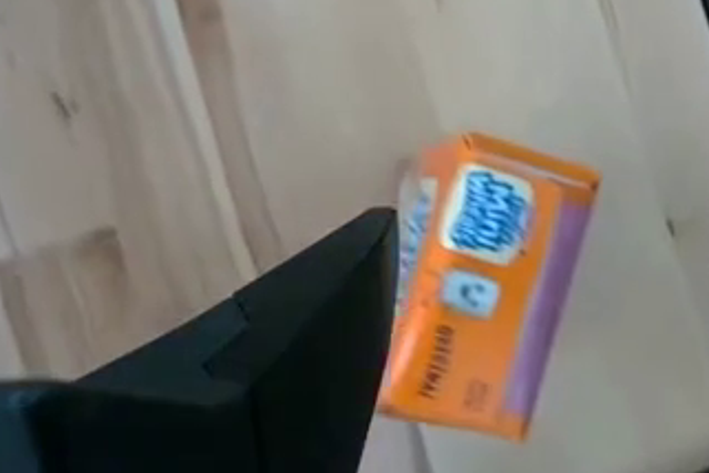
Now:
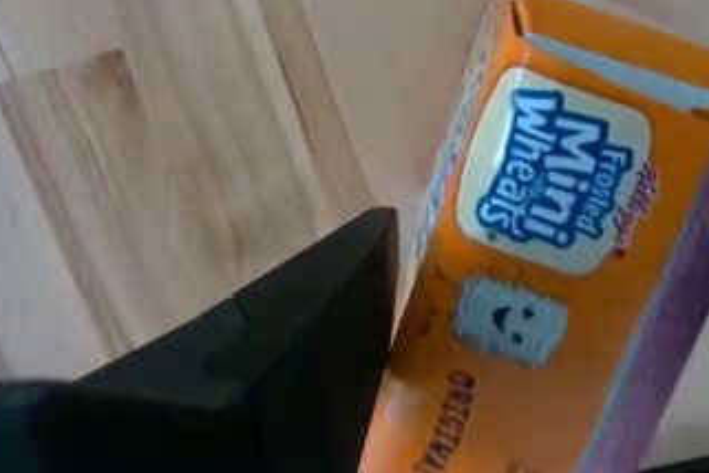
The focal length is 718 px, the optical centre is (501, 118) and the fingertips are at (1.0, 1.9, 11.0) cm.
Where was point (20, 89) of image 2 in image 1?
[19, 263]
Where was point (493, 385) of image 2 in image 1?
[462, 332]
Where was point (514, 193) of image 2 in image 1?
[470, 223]
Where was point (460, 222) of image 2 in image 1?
[441, 241]
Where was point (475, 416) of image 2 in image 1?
[453, 353]
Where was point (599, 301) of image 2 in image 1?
[514, 279]
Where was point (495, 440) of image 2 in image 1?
[463, 368]
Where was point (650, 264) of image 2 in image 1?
[537, 257]
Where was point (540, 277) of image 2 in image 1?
[484, 268]
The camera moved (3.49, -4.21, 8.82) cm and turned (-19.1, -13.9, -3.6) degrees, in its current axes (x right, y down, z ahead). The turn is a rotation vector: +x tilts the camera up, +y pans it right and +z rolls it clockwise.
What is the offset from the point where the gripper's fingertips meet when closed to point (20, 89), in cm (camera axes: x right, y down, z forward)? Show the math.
In image 1: (19, 263)
Lens distortion: small
Corrected for the turn = (19, 263) rotated by (19.1, 13.9, 3.6) degrees = (242, -4)
Shift in x = 242 - 20 = 222 px
Pixels from centre = 242 - 501 = -259 px
Depth = (focal length × move right - pixels from centre × move ahead) / shift = (718 × 3.49 - (-259) × 8.82) / 222 = (2505.82 - (-2284.38)) / 222 = 4790.2 / 222 = 21.6 cm
Right of the camera = (x - centre x) × depth / focal length = (20 - 501) × 21.6 / 718 = -14.5 cm
Down from the camera = (y - centre y) × depth / focal length = (89 - 118) × 21.6 / 718 = -0.9 cm
From the fingertips = (right, down, depth) - fingertips = (-14.5, -0.9, 21.6) - (1.0, 1.9, 11.0) = (-15.5, -2.8, 10.6) cm
Between the fingers? no
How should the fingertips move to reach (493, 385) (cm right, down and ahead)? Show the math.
In image 1: (462, 332)
Lens distortion: small
Corrected for the turn = (462, 332) rotated by (19.1, 13.9, 3.6) degrees = (632, 90)
Shift in y = 90 - 385 = -295 px
Pixels from centre = 90 - 118 = -28 px
Depth = (focal length × move down - pixels from centre × move ahead) / shift = (718 × (-4.21) - (-28) × 8.82) / (-295) = (-3022.78 - (-246.96)) / (-295) = -2775.82 / (-295) = 9.4 cm
Right of the camera = (x - centre x) × depth / focal length = (493 - 501) × 9.4 / 718 = -0.1 cm
Down from the camera = (y - centre y) × depth / focal length = (385 - 118) × 9.4 / 718 = 3.5 cm
From the fingertips = (right, down, depth) - fingertips = (-0.1, 3.5, 9.4) - (1.0, 1.9, 11.0) = (-1.1, 1.6, -1.6) cm
Between the fingers? yes
